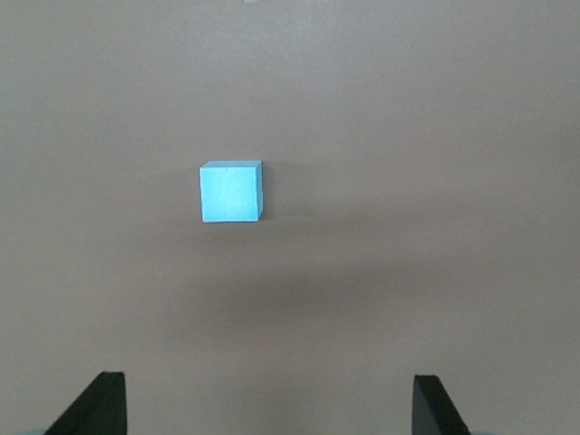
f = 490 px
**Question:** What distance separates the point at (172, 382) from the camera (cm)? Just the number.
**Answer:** 65.1

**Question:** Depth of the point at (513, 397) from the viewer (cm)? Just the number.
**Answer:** 64.0

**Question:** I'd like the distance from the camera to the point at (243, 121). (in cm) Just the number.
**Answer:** 56.0

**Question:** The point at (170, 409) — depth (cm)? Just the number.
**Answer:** 66.2

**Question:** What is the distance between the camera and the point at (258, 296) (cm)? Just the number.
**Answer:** 61.5

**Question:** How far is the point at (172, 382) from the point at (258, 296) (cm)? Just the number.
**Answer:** 16.9

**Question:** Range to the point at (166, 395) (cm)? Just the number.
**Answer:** 65.7

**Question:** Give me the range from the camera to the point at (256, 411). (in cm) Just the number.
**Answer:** 65.9

